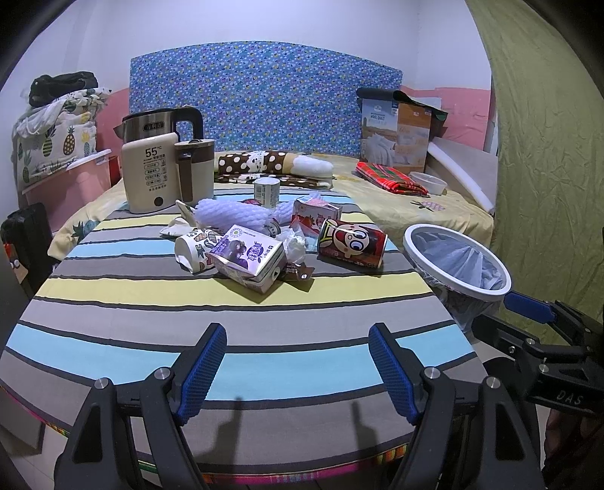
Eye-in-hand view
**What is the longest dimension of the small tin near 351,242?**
About 0.085 metres

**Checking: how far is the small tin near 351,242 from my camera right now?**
About 0.285 metres

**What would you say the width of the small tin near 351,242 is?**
About 0.049 metres

